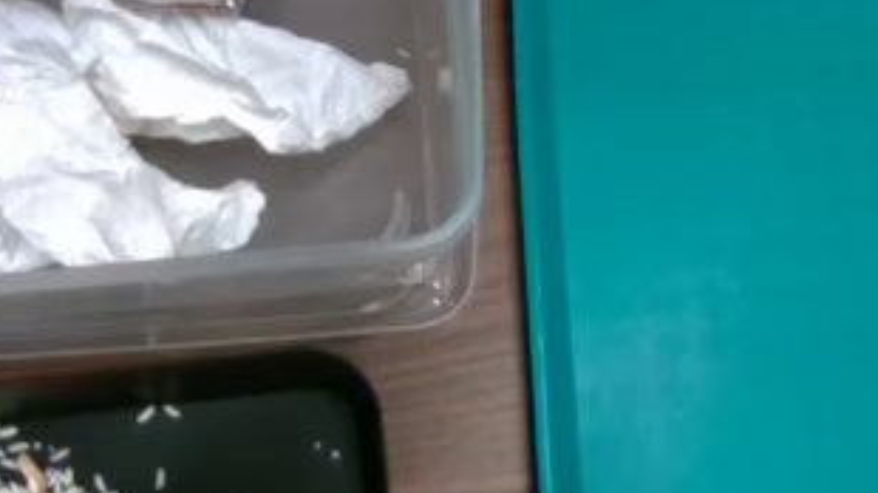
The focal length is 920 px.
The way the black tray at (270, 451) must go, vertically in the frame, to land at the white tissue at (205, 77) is up.
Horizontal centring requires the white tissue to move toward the right.
